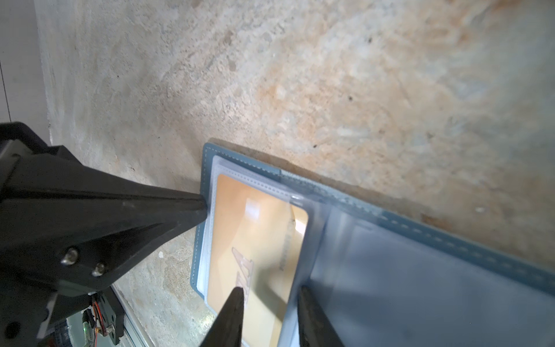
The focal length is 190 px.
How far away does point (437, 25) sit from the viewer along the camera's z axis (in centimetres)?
5.8

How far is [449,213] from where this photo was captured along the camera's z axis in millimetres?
62

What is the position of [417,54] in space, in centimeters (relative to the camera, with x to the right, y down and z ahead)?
(4.8, -3.9, 6.2)

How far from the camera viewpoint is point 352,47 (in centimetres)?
7.2

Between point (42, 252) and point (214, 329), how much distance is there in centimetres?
7.5

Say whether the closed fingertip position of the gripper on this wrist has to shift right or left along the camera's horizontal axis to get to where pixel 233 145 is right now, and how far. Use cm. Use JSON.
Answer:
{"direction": "left", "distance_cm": 1.8}

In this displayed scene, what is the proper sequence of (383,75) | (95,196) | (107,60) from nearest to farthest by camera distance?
(383,75) → (95,196) → (107,60)

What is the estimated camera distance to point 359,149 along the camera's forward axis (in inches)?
2.95

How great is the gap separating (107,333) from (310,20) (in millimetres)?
397

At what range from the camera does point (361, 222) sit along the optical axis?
0.07 meters

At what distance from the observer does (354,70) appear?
0.237 ft

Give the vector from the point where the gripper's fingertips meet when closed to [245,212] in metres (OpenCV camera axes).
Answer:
(-0.010, -0.038, 0.005)

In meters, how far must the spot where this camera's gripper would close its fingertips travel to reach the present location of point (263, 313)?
0.01

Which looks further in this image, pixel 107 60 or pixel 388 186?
pixel 107 60

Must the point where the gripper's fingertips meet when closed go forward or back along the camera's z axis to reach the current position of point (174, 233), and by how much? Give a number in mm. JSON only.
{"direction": "forward", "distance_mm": 22}

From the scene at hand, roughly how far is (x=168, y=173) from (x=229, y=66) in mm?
93

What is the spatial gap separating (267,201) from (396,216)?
0.05 metres

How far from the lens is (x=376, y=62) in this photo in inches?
2.68

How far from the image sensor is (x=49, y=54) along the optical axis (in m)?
0.30

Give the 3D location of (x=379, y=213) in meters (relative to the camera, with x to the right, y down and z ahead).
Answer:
(0.041, 0.009, 0.072)

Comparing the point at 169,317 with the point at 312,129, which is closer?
the point at 312,129

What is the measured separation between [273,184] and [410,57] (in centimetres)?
6.4

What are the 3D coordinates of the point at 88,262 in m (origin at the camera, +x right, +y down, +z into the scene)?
(-0.091, 0.036, 0.099)

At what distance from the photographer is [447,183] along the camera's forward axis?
0.06 m

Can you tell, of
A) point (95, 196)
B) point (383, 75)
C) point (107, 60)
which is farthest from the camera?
point (107, 60)

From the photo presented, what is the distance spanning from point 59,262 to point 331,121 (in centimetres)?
13.0

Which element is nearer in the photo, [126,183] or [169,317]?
[126,183]
